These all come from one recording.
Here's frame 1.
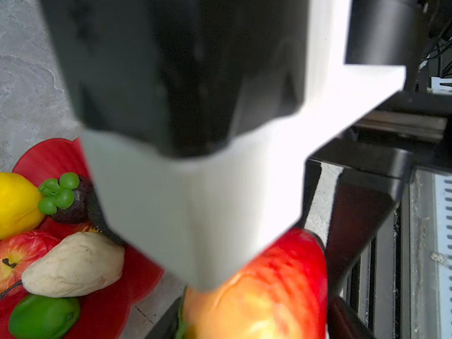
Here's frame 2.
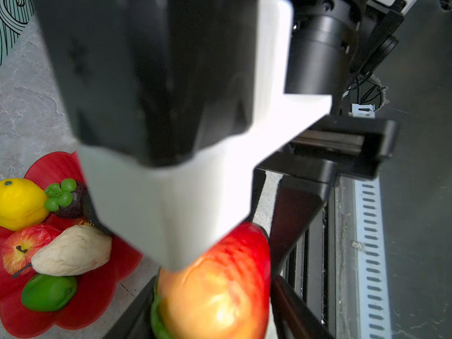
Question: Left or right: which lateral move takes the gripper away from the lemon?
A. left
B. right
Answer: B. right

